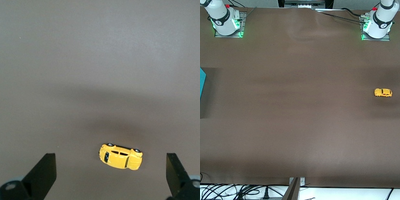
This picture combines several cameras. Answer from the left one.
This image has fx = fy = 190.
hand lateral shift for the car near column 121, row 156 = 5 mm to the right
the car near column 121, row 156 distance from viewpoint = 436 mm
